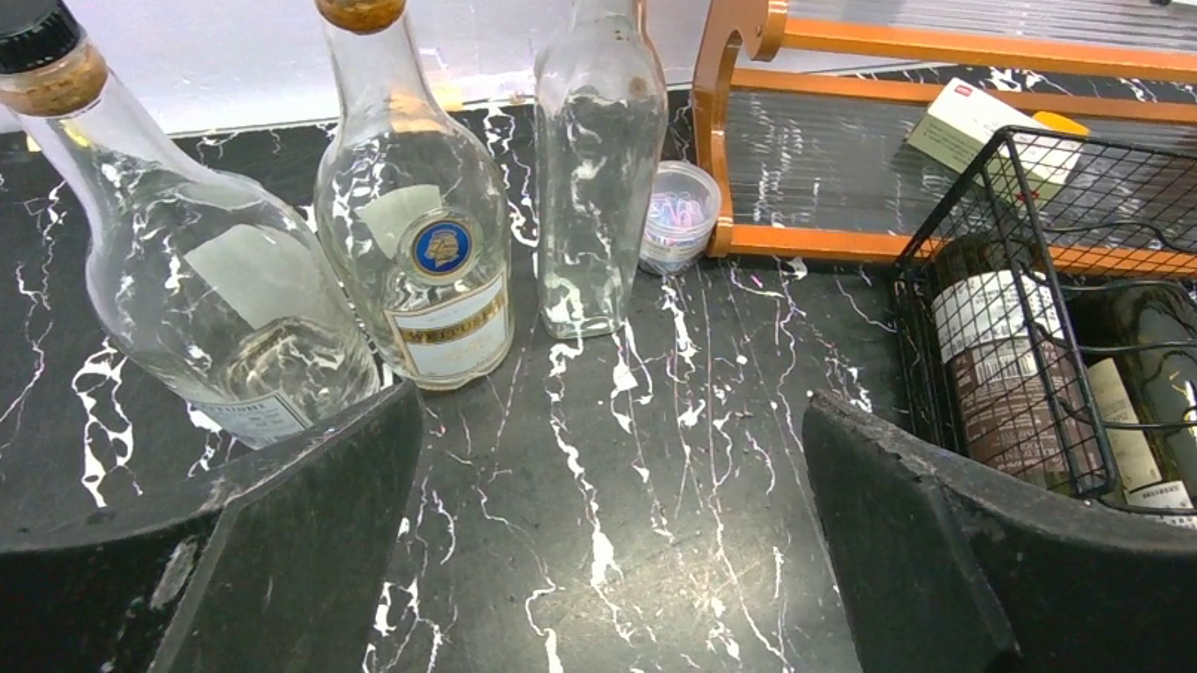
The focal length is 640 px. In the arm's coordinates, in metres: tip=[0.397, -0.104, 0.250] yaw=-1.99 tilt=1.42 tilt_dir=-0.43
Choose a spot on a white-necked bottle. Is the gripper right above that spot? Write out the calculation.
White-necked bottle: at (409, 189)
Spot straight below the gripper: (567, 576)
Error right in the image: about -0.076 m
Error up in the image: about 0.117 m
Image right, in the arm's axes = (cos(yaw), sin(yaw)) = (cos(-1.99), sin(-1.99)) = (-0.407, -0.913)
Image up, in the arm's axes = (-sin(yaw), cos(yaw)) = (0.913, -0.407)
Move = error right * image right + error up * image up = -0.076 * (-0.407, -0.913) + 0.117 * (0.913, -0.407) = (0.138, 0.022) m
New position = tip + move = (0.397, -0.104) + (0.138, 0.022) = (0.535, -0.082) m
Length of the move = sqrt(0.138^2 + 0.022^2) = 0.140 m
Lined up (within 0.02 m)? 0.140 >= 0.02, so no
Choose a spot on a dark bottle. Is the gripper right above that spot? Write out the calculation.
Dark bottle: at (1160, 384)
Spot straight below the gripper: (567, 576)
Error right in the image: about 0.330 m
Error up in the image: about 0.097 m
Image right, in the arm's axes = (cos(yaw), sin(yaw)) = (cos(-1.99), sin(-1.99)) = (-0.407, -0.913)
Image up, in the arm's axes = (-sin(yaw), cos(yaw)) = (0.913, -0.407)
Move = error right * image right + error up * image up = 0.330 * (-0.407, -0.913) + 0.097 * (0.913, -0.407) = (-0.046, -0.341) m
New position = tip + move = (0.397, -0.104) + (-0.046, -0.341) = (0.351, -0.445) m
Length of the move = sqrt((-0.046)^2 + (-0.341)^2) = 0.344 m
Lined up (within 0.02 m)? 0.344 >= 0.02, so no
